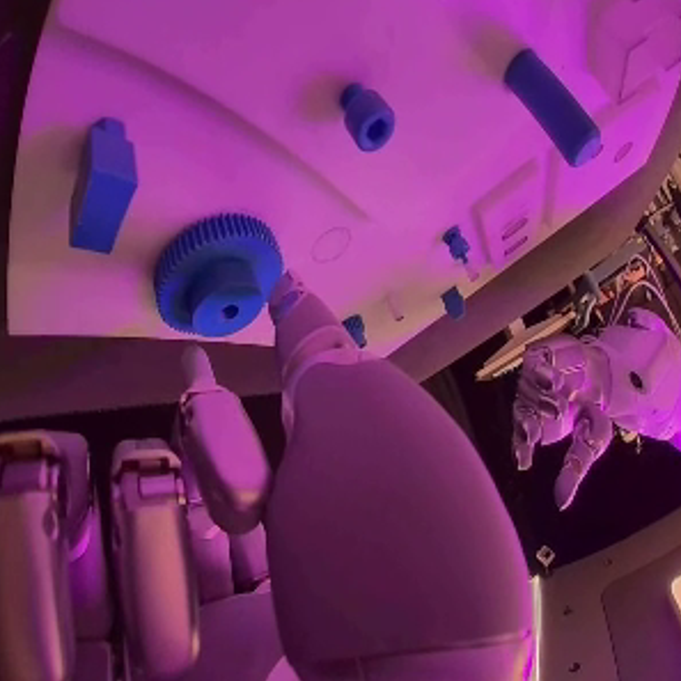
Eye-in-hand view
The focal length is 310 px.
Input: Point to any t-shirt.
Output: I can't find the t-shirt in this picture.
Input: Measure the straight-line distance from the point at (521, 523) to the blue gear seen at (216, 274).
Output: 314.1 cm
Input: How far from the camera would you say the point at (480, 113) is?
Output: 11.7 cm
Input: Given the point at (379, 134) and the point at (484, 280), return the one closer to the camera.
Output: the point at (379, 134)
